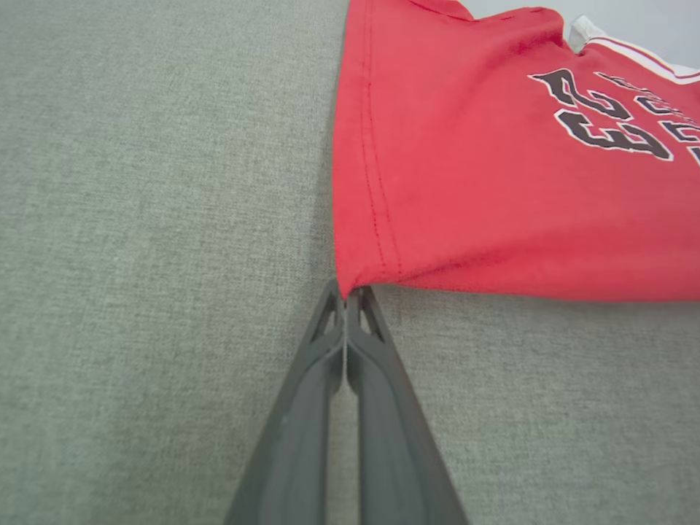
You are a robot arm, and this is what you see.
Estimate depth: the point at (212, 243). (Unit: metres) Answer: 0.123 m.
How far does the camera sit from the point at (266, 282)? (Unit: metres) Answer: 0.121 m.
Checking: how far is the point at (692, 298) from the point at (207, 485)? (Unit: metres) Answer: 0.204 m.
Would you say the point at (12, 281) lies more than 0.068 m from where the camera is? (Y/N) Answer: Y.
